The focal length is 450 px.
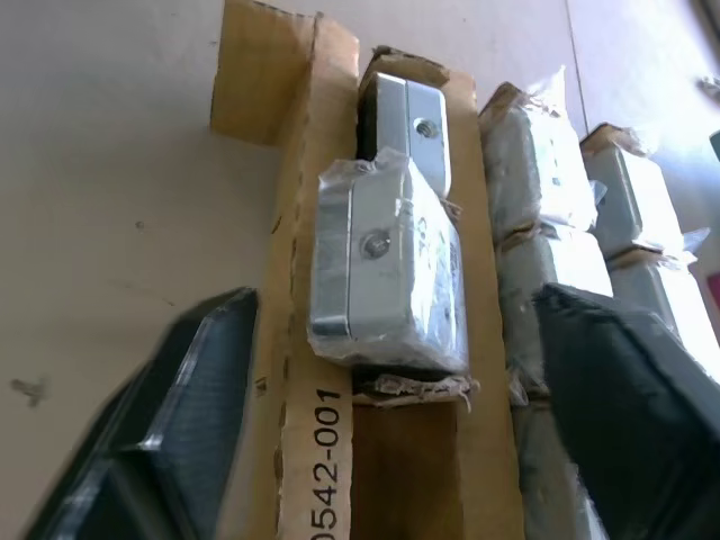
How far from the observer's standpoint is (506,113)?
143mm

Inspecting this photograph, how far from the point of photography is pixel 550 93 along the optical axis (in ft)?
0.489

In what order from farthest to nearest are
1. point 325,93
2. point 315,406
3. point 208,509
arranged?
point 325,93 → point 315,406 → point 208,509

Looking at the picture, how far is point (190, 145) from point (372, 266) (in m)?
0.093

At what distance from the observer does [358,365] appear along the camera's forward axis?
0.098 m

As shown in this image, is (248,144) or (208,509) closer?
(208,509)

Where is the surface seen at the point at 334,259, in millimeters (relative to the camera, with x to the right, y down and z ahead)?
(-4, -2, 96)

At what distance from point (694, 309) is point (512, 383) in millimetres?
65

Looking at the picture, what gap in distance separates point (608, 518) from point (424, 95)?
4.48 inches

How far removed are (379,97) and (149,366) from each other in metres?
0.096

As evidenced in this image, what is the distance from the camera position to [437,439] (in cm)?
10.6

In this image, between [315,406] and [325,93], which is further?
[325,93]

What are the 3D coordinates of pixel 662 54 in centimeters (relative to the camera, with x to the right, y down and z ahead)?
(20.0, -14.0, 28.5)

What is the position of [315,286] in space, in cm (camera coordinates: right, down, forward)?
(-0.8, 0.4, 9.4)

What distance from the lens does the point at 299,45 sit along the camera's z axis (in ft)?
0.442

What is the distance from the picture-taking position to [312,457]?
9.0cm

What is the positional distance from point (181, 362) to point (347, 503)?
0.154ft

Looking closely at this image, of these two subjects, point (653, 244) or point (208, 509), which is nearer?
point (208, 509)

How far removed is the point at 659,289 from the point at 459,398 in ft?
0.239

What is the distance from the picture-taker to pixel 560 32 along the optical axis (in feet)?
0.835

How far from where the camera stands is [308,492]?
0.087 meters

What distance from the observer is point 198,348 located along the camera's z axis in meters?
0.068

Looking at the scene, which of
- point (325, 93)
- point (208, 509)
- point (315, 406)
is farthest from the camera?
point (325, 93)
